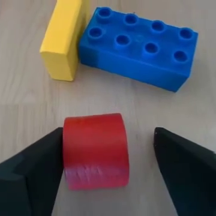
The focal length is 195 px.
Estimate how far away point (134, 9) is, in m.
0.15
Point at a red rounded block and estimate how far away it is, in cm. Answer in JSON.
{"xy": [95, 151], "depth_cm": 8.7}
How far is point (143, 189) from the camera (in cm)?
10.4
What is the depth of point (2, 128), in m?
0.12
